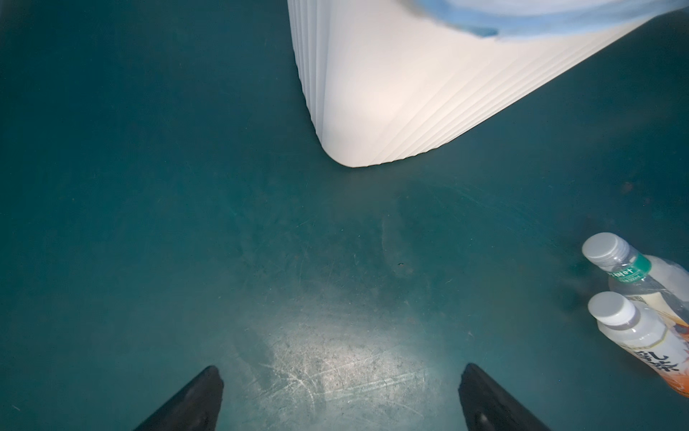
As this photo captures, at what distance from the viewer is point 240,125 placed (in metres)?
0.29

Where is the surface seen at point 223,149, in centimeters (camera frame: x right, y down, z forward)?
(-13.8, -8.4, 28.3)

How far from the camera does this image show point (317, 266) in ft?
0.97

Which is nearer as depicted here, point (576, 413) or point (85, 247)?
point (85, 247)

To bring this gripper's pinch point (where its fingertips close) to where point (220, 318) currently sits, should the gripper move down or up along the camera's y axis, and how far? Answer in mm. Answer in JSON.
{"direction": "down", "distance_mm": 49}

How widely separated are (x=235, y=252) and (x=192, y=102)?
0.560 ft

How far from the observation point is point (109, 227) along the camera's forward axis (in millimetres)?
264

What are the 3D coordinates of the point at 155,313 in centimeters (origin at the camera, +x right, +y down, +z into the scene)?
(-20.7, 9.0, 26.8)

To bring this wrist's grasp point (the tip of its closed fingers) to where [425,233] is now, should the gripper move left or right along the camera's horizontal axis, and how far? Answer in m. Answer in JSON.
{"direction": "right", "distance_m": 0.111}

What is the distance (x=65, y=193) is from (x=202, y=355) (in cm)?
22.2

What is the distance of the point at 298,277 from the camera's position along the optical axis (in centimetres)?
29.2

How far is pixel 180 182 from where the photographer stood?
0.28m

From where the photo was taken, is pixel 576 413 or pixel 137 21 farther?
pixel 576 413

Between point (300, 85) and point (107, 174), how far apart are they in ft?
0.78

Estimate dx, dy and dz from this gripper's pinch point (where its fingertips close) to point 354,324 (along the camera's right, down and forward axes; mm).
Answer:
(17, 64, 205)

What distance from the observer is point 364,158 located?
247 millimetres

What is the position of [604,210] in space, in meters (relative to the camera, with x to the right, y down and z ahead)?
(0.396, -0.022, 0.361)

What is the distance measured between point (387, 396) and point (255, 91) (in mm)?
389

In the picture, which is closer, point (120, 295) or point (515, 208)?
point (120, 295)

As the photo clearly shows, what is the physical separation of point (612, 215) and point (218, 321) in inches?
22.43

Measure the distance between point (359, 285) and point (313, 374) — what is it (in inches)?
4.47

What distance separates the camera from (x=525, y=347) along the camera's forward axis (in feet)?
1.10

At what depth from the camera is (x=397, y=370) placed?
30.7 centimetres

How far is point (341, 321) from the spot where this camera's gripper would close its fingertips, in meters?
0.21

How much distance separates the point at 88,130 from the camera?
264mm
